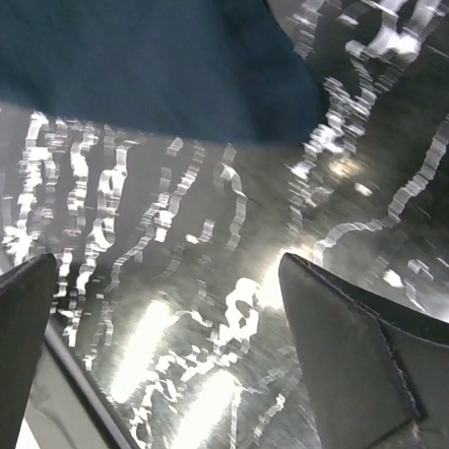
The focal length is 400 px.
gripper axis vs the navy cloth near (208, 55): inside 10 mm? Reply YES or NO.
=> NO.
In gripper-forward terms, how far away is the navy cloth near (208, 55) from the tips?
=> 6.1 in.
